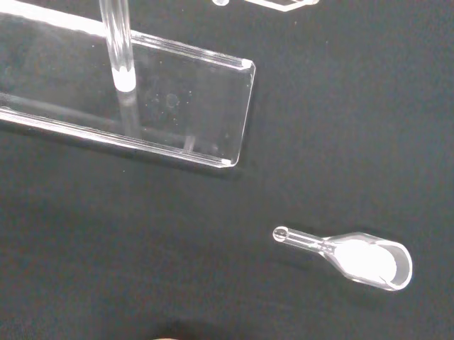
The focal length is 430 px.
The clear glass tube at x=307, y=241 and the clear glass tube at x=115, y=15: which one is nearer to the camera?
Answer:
clear glass tube at x=115, y=15
